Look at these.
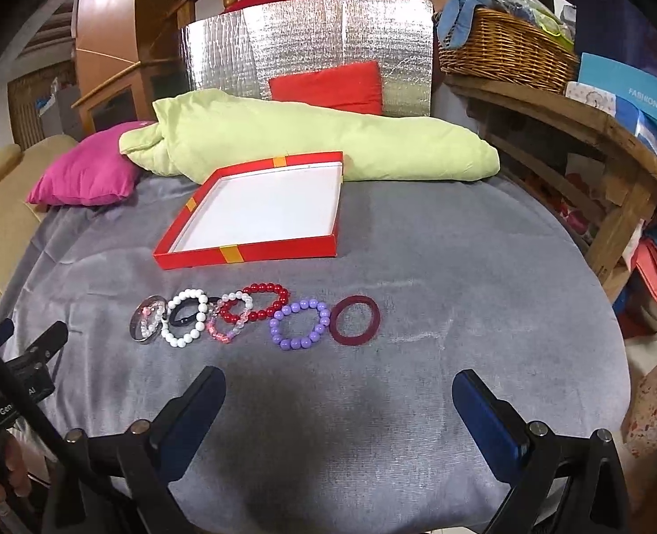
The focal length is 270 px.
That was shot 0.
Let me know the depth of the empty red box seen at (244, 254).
326 millimeters.

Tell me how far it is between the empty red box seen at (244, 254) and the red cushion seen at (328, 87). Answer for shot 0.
829 millimeters.

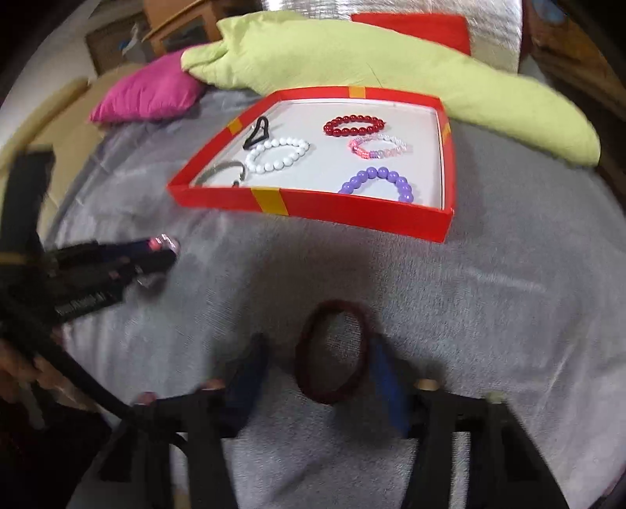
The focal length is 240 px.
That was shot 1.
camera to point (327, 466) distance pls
96 millimeters.

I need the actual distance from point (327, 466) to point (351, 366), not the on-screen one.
57 millimeters.

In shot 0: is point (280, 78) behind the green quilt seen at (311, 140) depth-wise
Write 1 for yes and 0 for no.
1

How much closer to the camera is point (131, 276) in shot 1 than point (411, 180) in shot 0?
380 millimeters.

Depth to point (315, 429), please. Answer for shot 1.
107 millimeters.

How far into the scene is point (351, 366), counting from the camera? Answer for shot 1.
121 millimeters.

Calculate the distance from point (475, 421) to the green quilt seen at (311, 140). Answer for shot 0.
522 millimeters.

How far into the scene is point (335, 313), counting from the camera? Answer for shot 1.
138 millimeters.

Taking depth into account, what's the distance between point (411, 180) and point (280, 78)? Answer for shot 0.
759 millimeters.

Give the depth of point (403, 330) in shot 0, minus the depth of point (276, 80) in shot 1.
-83 millimeters.

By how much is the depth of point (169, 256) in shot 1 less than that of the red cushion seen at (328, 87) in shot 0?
680 millimeters.

